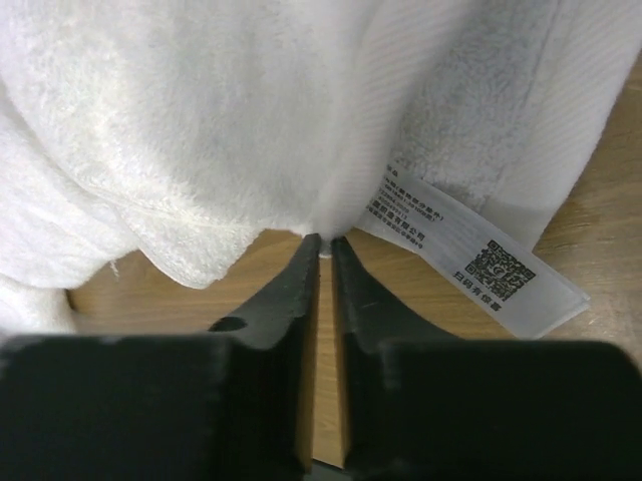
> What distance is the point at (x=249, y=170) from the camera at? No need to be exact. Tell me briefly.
129mm, roughly.
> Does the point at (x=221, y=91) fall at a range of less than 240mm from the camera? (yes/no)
yes
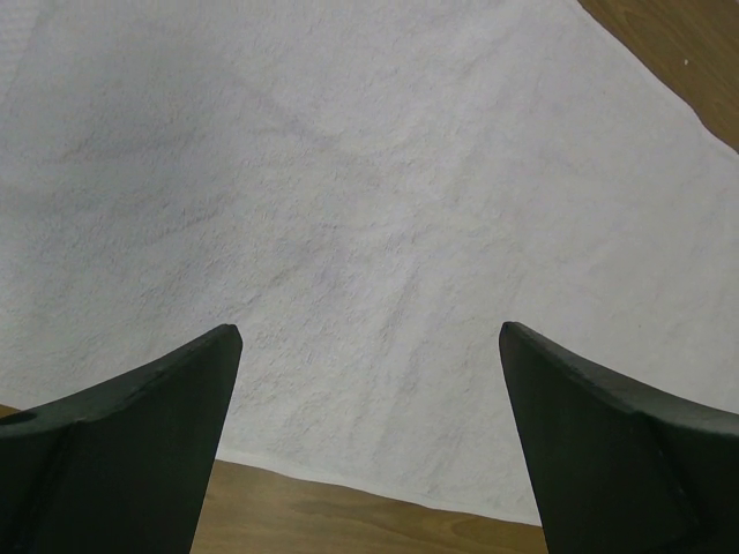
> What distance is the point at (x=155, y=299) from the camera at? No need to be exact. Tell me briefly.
247mm, roughly.
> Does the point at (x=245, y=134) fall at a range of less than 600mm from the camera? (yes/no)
yes
